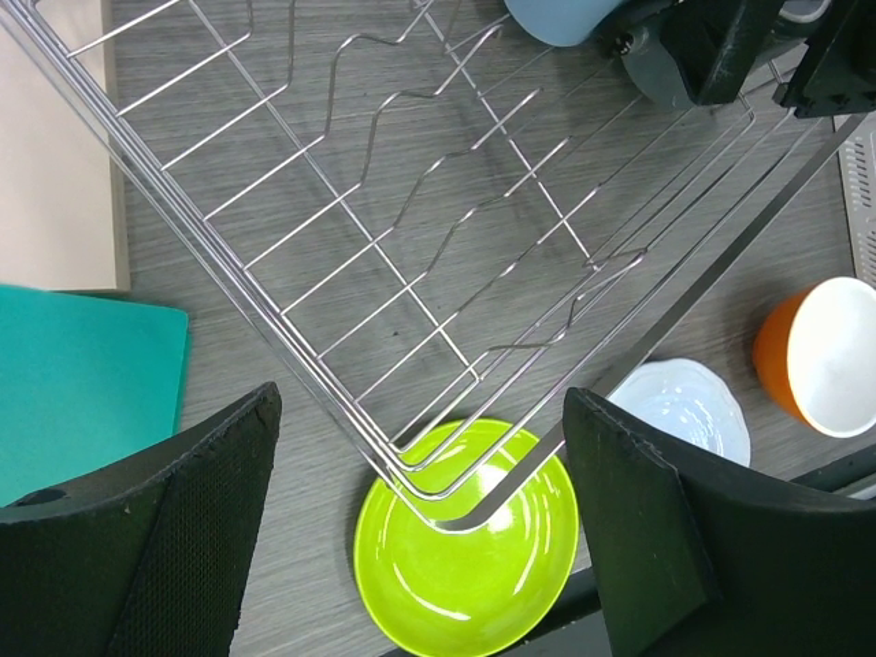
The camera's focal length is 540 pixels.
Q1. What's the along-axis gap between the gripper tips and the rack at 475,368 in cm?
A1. 12.5 centimeters

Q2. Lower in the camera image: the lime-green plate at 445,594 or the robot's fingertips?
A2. the lime-green plate at 445,594

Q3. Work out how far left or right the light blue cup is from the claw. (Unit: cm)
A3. 7.7 centimeters right

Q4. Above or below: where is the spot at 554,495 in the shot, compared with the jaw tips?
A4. below

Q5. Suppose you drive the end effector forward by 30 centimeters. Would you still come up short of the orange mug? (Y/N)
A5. N

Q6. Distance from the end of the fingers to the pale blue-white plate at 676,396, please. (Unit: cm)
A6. 29.7 centimeters

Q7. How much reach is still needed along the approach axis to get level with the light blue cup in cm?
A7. 25.4 centimeters

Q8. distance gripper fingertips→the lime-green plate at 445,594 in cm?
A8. 24.2 centimeters

